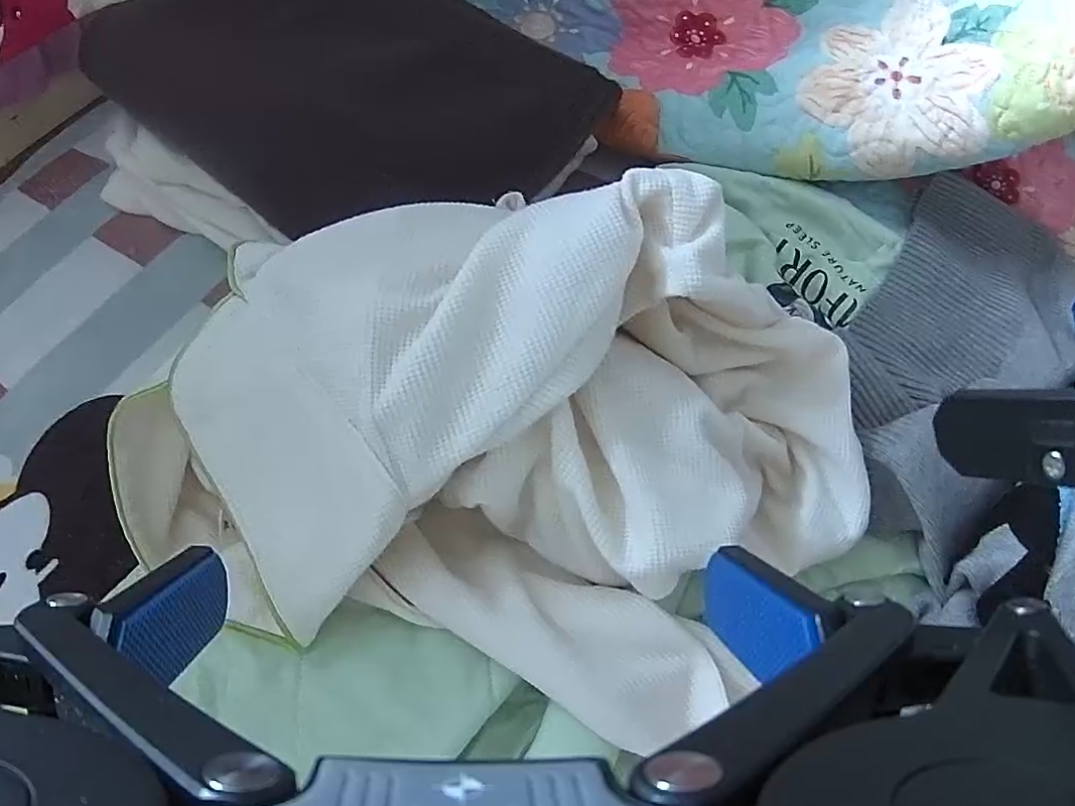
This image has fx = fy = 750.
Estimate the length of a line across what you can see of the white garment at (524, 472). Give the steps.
Actual size ≈ 23.6 cm
Edges: (479, 205), (564, 707)
Size in the image = sqrt((564 - 479)^2 + (707 - 205)^2) = 509 px
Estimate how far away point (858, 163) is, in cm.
45.3
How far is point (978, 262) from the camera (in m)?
0.45
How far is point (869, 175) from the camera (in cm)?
45.5
